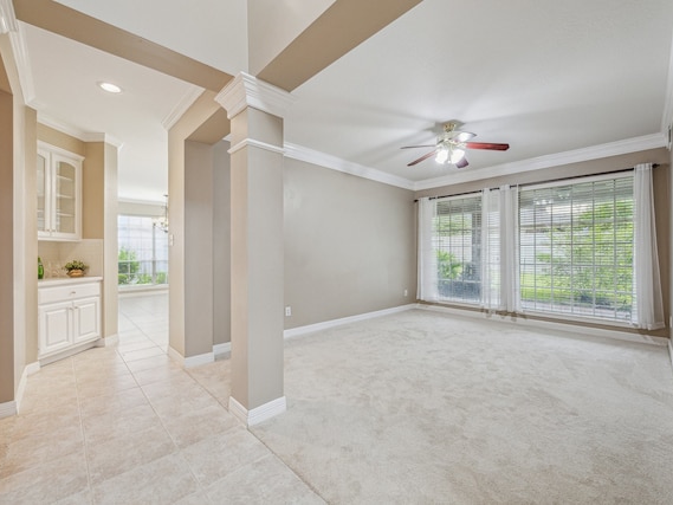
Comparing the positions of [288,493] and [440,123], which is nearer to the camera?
[288,493]

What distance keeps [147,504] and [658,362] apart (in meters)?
4.73

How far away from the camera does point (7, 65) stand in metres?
2.17

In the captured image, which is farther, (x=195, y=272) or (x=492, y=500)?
(x=195, y=272)

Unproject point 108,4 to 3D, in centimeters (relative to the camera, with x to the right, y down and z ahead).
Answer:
(-119, -130, 162)

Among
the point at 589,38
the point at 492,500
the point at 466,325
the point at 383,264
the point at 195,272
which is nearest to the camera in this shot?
the point at 492,500

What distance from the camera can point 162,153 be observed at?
15.3 ft

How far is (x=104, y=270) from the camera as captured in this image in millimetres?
4026

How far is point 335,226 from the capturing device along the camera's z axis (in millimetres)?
5016

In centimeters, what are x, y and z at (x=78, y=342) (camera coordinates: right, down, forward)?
(-304, 106, 368)

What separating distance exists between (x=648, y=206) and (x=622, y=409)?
9.74 feet

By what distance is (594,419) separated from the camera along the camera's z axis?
7.21 feet

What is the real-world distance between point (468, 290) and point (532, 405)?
343 cm

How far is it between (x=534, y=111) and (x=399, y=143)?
1.57 meters

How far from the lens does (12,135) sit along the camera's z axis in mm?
2359

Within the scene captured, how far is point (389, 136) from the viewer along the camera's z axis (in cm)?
395

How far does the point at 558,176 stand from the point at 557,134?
1103mm

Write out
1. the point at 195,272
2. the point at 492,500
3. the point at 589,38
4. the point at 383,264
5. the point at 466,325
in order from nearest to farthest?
1. the point at 492,500
2. the point at 589,38
3. the point at 195,272
4. the point at 466,325
5. the point at 383,264

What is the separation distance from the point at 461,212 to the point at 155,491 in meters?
5.70

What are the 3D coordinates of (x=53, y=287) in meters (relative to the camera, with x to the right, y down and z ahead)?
(-3.10, 0.39, 3.42)

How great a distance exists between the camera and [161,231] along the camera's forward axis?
9.44m

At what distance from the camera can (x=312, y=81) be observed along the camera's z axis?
2723 millimetres
